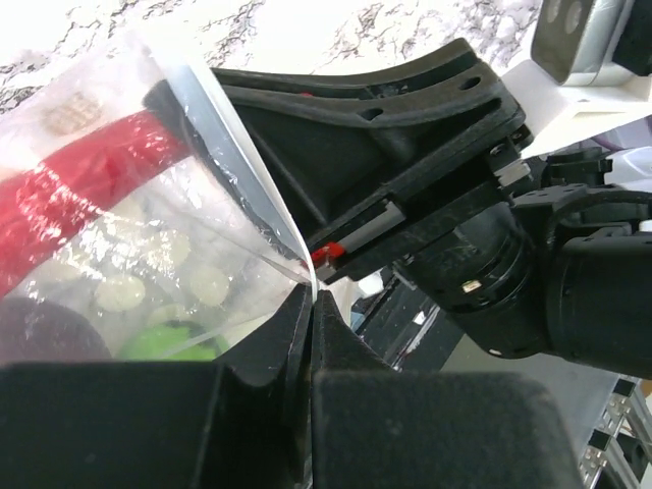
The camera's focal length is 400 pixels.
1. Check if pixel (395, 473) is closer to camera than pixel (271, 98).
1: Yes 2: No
1
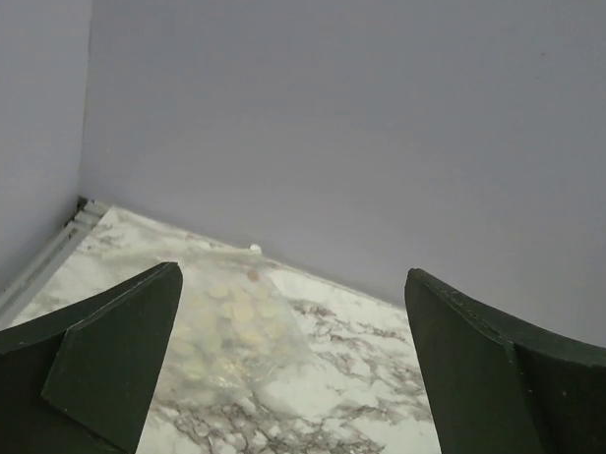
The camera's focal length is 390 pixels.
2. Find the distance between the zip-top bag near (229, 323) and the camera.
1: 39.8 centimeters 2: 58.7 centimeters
2
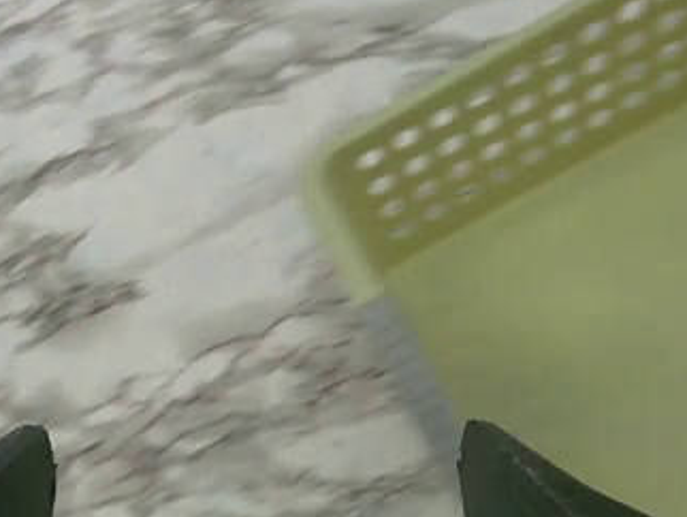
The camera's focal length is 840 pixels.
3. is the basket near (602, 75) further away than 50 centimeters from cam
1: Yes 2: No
2
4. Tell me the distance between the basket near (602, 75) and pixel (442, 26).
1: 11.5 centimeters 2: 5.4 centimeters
1
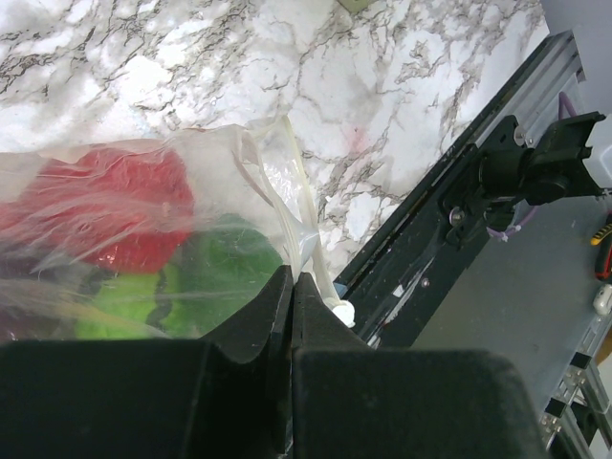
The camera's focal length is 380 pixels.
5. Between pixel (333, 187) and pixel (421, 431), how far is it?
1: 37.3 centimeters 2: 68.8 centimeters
1
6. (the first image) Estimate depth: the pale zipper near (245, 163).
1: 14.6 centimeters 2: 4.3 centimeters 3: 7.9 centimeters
1
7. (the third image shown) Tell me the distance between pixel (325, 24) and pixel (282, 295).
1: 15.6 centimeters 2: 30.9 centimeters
1
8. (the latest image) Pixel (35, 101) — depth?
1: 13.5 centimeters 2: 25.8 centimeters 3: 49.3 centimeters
2
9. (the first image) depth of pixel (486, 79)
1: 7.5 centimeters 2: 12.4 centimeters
2
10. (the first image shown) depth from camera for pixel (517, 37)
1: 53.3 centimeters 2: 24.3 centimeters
1
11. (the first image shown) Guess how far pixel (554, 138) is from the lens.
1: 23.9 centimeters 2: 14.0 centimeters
2
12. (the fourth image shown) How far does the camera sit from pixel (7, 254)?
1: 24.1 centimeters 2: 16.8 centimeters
1
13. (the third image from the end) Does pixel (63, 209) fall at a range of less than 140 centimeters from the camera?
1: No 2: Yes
2
